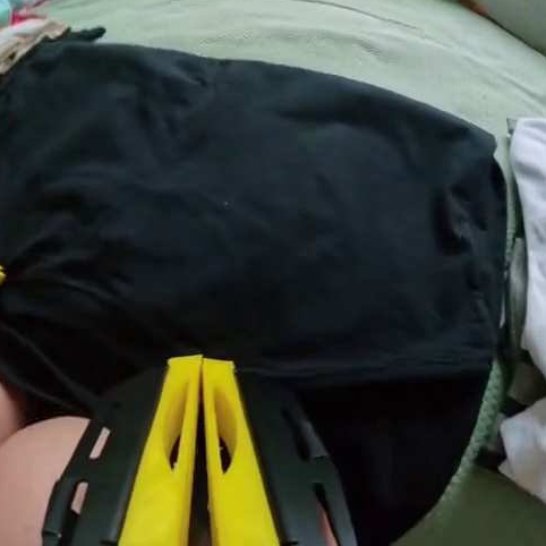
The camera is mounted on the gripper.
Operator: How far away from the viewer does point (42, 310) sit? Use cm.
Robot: 17.3cm
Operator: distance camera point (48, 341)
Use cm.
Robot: 16.9cm
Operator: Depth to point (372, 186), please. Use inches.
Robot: 9.6in
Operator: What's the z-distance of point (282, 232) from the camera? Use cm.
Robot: 21.4cm
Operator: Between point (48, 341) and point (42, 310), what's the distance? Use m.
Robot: 0.022m
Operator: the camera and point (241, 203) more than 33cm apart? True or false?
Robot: false
